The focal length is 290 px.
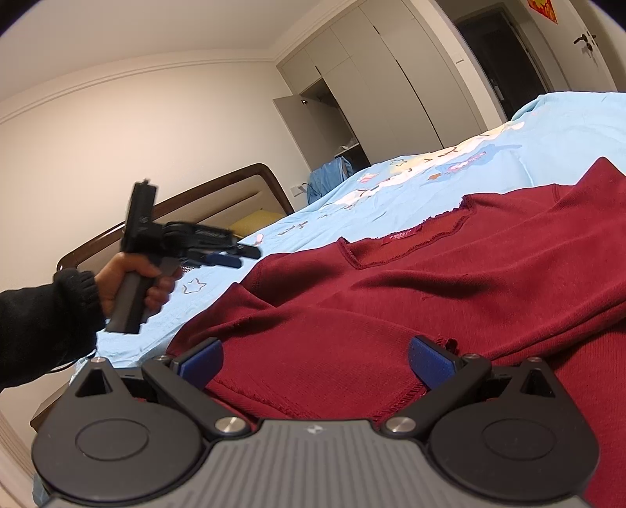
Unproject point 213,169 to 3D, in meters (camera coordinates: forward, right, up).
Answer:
(2.210, -0.849, 0.847)

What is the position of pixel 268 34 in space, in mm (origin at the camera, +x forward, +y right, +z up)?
(2457, -526, 2683)

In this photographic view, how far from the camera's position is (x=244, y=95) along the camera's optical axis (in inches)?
99.04

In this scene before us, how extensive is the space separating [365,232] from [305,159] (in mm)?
2696

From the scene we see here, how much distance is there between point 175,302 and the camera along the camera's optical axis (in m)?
0.722

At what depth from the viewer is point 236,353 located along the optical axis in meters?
0.237

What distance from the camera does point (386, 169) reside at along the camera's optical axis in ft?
4.800

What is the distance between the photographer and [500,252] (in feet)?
0.535

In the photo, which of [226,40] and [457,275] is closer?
[457,275]

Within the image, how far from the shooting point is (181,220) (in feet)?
5.759

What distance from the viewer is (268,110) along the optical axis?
2.681 metres

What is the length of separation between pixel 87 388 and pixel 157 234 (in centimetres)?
26.4

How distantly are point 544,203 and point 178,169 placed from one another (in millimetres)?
2346

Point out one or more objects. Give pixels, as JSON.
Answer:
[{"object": "light blue bedspread", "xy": [567, 125]}]

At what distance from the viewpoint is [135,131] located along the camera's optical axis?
5.849 ft

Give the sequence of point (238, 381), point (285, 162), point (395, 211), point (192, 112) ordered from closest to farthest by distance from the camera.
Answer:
point (238, 381) < point (395, 211) < point (192, 112) < point (285, 162)

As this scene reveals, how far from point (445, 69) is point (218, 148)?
2.150 m

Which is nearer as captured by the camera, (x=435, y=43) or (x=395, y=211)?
(x=395, y=211)
